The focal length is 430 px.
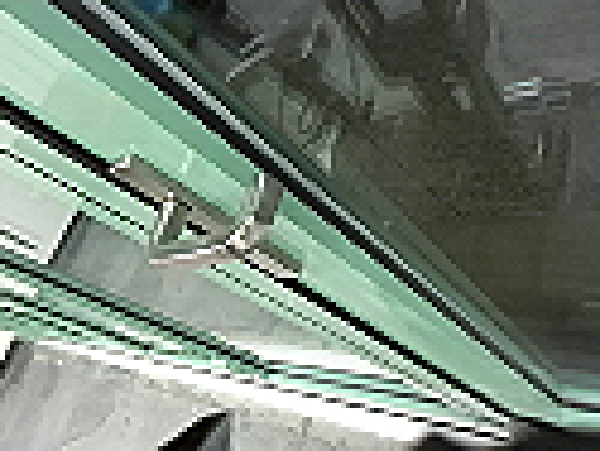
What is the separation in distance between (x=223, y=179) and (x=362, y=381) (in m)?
1.10

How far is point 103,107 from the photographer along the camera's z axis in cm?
28.0

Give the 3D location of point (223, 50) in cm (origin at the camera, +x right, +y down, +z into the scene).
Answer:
(-4.6, -10.5, 26.1)

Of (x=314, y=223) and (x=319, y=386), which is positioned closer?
(x=314, y=223)

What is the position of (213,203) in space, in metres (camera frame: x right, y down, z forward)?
(-0.073, -0.018, 0.369)

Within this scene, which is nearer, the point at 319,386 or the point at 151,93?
the point at 151,93

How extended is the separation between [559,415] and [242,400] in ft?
4.29

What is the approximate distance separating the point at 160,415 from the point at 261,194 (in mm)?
2216

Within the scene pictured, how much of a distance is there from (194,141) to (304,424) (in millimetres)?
1530

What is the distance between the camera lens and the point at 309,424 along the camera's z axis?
5.140 ft

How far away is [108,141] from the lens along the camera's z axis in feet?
1.06

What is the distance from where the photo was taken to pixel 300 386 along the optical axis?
159.2cm

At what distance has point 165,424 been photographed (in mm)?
2102

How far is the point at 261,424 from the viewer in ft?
5.61

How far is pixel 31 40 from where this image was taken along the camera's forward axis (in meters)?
0.24

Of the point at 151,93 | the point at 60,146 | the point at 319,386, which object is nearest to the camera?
the point at 151,93

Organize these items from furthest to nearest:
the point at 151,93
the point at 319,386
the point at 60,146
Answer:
the point at 319,386 → the point at 60,146 → the point at 151,93

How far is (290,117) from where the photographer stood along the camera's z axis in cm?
30.5

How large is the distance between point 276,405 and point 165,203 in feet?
5.04

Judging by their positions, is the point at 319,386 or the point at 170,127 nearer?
the point at 170,127

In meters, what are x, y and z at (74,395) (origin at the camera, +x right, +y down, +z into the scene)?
(-1.460, 1.107, 2.839)

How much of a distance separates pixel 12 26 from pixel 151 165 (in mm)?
125

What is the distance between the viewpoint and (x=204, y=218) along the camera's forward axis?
375mm
